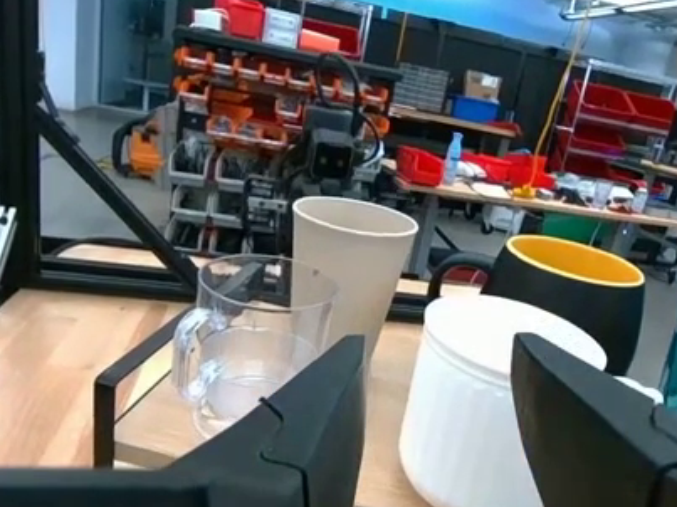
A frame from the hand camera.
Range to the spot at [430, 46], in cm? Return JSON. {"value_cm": 445.7}
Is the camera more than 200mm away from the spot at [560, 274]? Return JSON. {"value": true}
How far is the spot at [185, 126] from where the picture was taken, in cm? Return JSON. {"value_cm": 232.1}
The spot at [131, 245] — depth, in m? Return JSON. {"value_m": 0.902}
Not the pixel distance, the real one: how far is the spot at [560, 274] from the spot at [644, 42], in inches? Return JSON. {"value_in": 211.6}
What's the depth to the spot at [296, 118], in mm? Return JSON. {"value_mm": 2275}
